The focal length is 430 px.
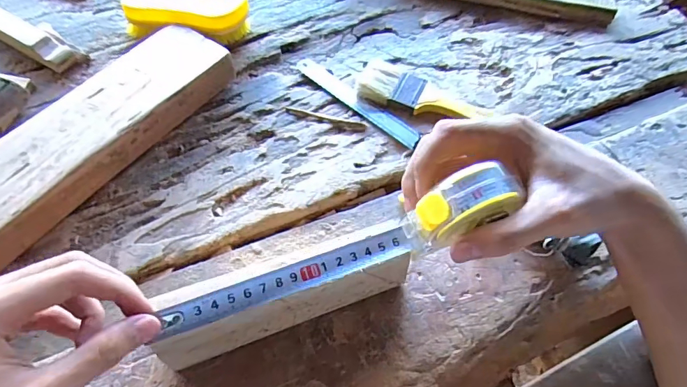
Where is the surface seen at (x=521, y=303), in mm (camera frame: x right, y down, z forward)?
(134, 83, 324)

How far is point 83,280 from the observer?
224 millimetres

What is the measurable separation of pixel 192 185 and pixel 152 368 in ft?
0.489

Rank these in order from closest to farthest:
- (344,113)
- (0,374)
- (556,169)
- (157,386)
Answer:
(0,374) → (556,169) → (157,386) → (344,113)

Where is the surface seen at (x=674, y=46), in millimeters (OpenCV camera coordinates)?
(373, -166, 487)

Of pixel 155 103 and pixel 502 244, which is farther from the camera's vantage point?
pixel 155 103

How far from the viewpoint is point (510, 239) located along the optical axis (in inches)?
9.38

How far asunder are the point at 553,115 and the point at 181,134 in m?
0.363

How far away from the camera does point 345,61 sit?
47.0cm

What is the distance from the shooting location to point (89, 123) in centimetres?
35.6

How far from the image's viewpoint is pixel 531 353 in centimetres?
32.9

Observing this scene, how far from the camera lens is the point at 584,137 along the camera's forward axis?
16.76 inches

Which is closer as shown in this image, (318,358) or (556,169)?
(556,169)

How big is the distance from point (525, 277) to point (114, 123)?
0.354 metres

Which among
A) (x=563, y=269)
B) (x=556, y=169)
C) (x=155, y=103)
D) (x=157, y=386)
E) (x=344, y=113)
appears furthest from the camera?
(x=344, y=113)

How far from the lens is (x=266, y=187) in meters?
0.375

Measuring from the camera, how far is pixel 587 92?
0.446 meters

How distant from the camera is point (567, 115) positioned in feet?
1.417

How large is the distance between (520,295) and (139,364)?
27.9 cm

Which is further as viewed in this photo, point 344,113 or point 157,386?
point 344,113

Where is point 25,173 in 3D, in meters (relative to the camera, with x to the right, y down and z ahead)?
(-0.243, -0.015, 0.329)

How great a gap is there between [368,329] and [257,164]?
174mm

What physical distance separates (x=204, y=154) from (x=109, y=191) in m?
0.084
